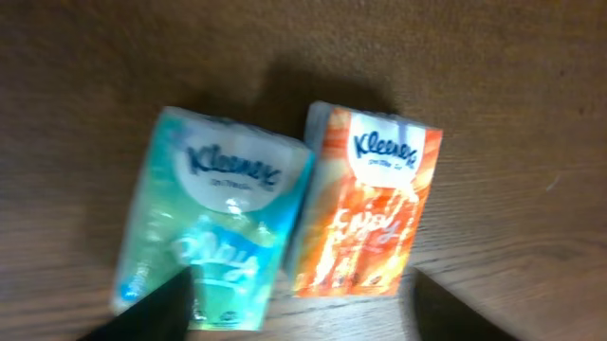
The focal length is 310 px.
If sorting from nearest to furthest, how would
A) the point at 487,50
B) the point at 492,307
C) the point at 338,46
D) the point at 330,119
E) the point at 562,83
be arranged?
the point at 330,119 → the point at 338,46 → the point at 487,50 → the point at 562,83 → the point at 492,307

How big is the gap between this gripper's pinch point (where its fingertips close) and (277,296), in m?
0.060

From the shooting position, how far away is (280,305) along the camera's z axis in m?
0.149

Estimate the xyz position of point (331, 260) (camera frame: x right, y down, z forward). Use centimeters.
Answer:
(1.1, 3.3, 11.2)

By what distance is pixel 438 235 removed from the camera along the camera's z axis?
174 millimetres

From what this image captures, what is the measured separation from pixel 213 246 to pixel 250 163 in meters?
0.028

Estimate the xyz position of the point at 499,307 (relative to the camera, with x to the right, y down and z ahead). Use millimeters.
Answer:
(137, 96, 211)

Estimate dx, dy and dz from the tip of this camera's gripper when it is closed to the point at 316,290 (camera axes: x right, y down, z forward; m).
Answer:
(0.006, 0.010, 0.020)

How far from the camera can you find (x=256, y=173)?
0.094 m

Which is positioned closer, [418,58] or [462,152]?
[418,58]

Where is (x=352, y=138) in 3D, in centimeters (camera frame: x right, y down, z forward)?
(1.8, -1.0, 10.5)

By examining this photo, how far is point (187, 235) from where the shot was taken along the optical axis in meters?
0.092

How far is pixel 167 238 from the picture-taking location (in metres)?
0.091

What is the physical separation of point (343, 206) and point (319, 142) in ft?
0.079

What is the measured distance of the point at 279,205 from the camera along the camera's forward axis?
0.099 metres

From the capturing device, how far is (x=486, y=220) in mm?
184

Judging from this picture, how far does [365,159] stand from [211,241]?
5.7 centimetres

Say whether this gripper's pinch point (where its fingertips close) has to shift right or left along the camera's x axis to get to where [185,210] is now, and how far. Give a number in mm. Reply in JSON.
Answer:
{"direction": "left", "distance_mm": 34}

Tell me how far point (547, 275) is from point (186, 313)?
0.255 m

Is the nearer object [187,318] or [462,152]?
[187,318]

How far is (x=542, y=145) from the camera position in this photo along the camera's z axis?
0.186 meters

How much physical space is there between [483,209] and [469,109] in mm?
63

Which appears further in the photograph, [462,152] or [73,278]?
[462,152]

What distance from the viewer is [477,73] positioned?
6.13 inches

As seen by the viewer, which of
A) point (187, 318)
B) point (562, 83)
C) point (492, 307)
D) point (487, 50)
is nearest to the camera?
point (187, 318)

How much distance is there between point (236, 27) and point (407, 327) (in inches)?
7.26

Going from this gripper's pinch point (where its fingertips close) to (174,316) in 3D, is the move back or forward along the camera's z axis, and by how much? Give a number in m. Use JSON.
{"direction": "back", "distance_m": 0.021}
